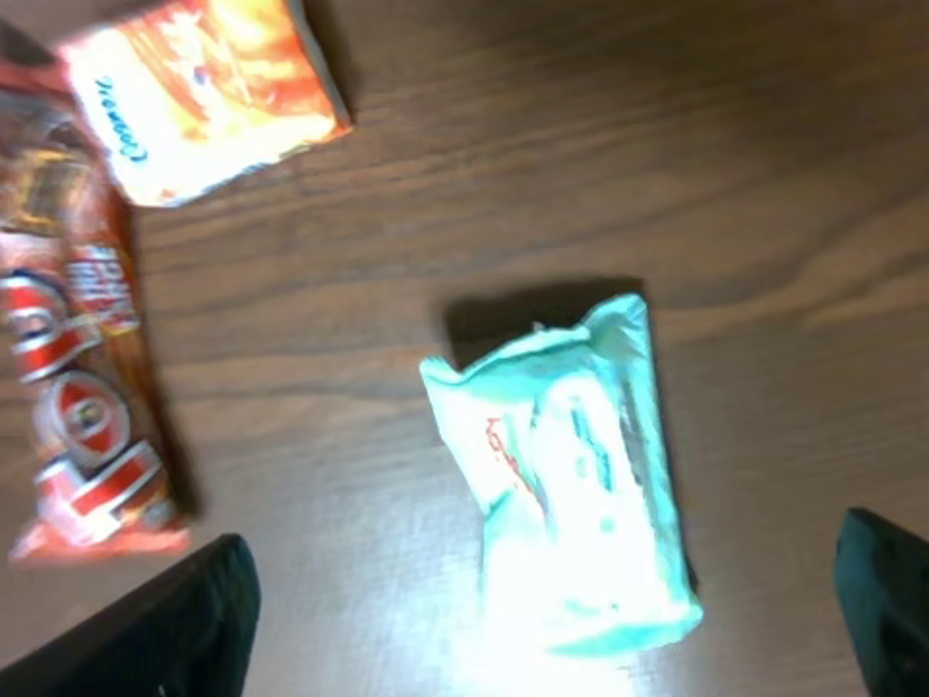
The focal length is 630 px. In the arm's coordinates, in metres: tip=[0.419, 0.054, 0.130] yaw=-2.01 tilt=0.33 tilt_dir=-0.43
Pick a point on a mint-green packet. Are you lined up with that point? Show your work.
Mint-green packet: pixel (548, 409)
Where the gripper would land: (530, 424)
Gap right in the picture ≈ 0.005 m
Gap up in the picture ≈ 0.005 m
Picture right, in the arm's axes = (cos(yaw), sin(yaw)) = (cos(-2.01), sin(-2.01)) = (-0.425, -0.905)
Picture up, in the arm's axes = (-sin(yaw), cos(yaw)) = (0.905, -0.425)
Move = gap right × picture right + gap up × picture up = 0.005 × (-0.425, -0.905) + 0.005 × (0.905, -0.425) = (0.002, -0.007) m
Goal = tip + move = (0.419, 0.054) + (0.002, -0.007) = (0.421, 0.047) m
Length of the move = √(0.002² + (-0.007)²) = 0.007 m
Lined up (within 0.02 m)? 0.007 < 0.02, so yes
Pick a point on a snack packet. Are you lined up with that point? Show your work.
Snack packet: pixel (55, 235)
Where the gripper would land: (530, 424)
Gap right in the picture ≈ -0.153 m
Gap up in the picture ≈ 0.058 m
Picture right, in the arm's axes = (cos(yaw), sin(yaw)) = (cos(-2.01), sin(-2.01)) = (-0.425, -0.905)
Picture up, in the arm's axes = (-sin(yaw), cos(yaw)) = (0.905, -0.425)
Move = gap right × picture right + gap up × picture up = -0.153 × (-0.425, -0.905) + 0.058 × (0.905, -0.425) = (0.118, 0.114) m
Goal = tip + move = (0.419, 0.054) + (0.118, 0.114) = (0.537, 0.168) m
Length of the move = √(0.118² + 0.114²) = 0.164 m
Lined up (within 0.02 m)? 0.164 ≥ 0.02, so no
